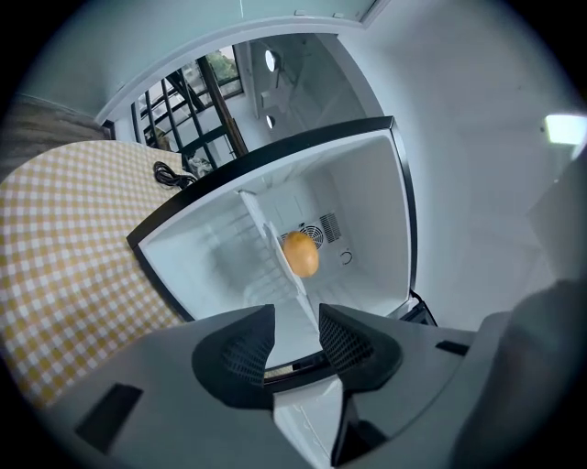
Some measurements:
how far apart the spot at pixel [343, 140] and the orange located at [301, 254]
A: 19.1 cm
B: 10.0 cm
A
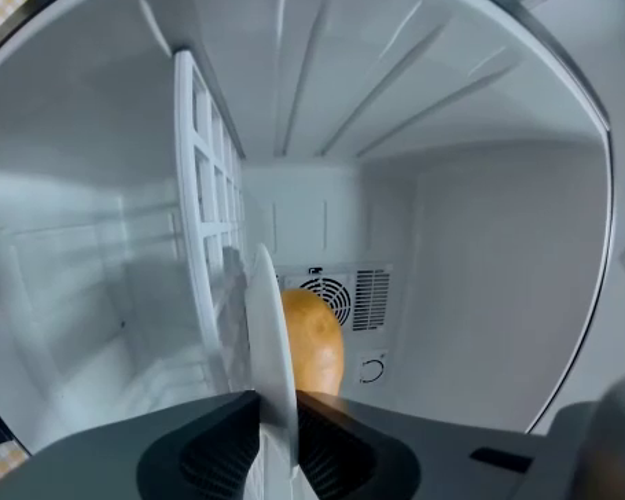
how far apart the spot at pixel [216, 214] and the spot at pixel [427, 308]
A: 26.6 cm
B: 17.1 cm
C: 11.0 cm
A
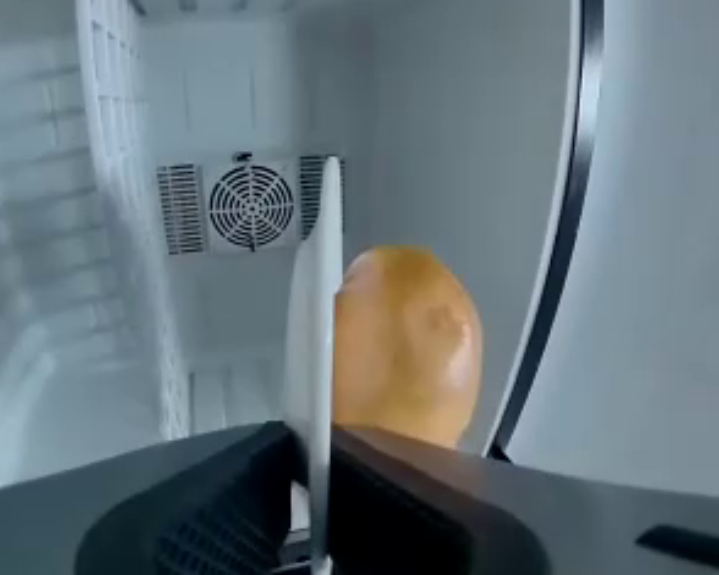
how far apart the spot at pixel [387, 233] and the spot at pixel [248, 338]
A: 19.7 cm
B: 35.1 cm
A
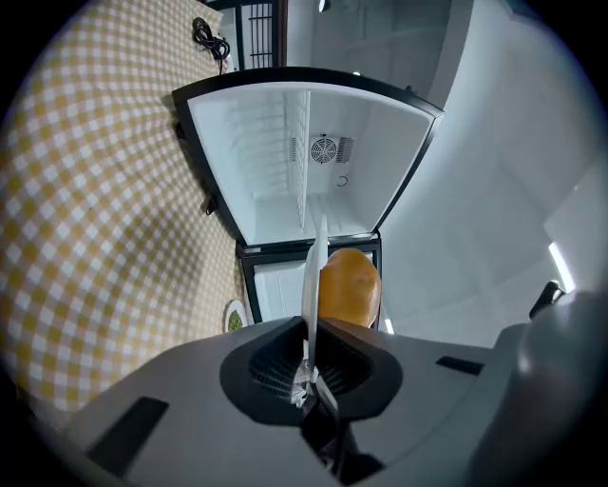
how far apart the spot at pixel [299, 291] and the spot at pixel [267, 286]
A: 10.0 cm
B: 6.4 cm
A
